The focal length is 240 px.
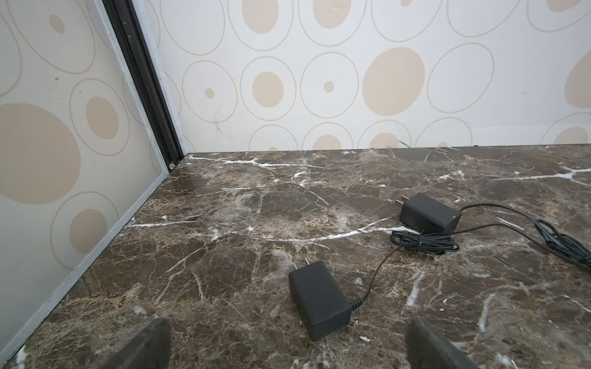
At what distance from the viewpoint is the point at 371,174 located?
0.379 meters

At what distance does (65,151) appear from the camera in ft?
0.987

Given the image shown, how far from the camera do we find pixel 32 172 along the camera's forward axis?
26.2cm

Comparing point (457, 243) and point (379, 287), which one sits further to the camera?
point (457, 243)

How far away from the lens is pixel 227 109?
1.545 feet

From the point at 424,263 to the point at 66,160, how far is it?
442 mm

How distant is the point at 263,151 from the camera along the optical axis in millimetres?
508

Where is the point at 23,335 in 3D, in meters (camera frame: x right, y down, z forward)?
(-0.287, 0.149, 0.237)

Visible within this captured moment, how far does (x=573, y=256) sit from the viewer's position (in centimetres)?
23.5

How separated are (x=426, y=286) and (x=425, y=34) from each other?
14.52 inches

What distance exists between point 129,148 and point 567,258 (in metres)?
0.593

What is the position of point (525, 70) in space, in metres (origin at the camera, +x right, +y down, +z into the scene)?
(0.381, -0.176, 0.418)

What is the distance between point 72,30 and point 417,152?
541 millimetres

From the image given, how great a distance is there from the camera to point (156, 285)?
236 mm

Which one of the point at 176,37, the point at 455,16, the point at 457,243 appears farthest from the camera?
the point at 176,37

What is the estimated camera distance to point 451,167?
1.262 ft

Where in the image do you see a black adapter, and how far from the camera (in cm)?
(430, 212), 26.4 cm

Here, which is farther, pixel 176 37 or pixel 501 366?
pixel 176 37
